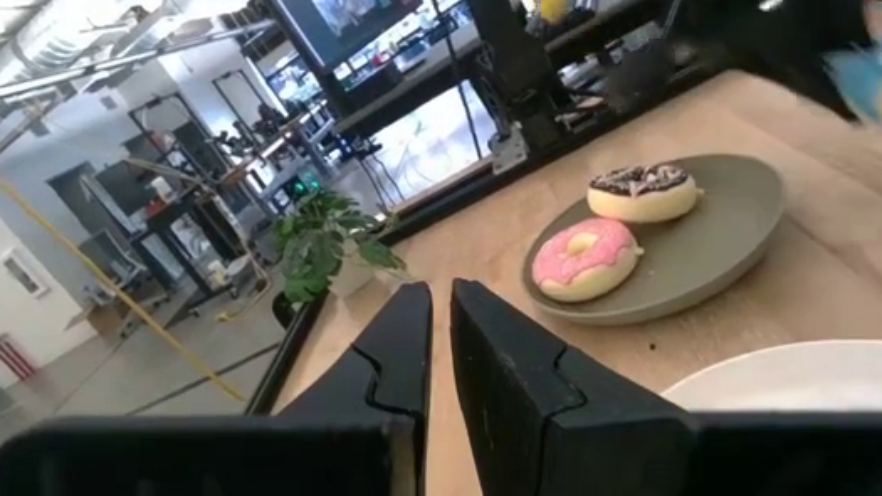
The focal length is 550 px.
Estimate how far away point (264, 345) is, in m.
2.767
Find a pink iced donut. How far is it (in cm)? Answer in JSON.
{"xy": [587, 259], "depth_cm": 40.8}
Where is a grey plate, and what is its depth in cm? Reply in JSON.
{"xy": [706, 246], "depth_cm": 38.3}
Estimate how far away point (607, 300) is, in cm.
39.8
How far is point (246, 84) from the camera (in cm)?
460.6
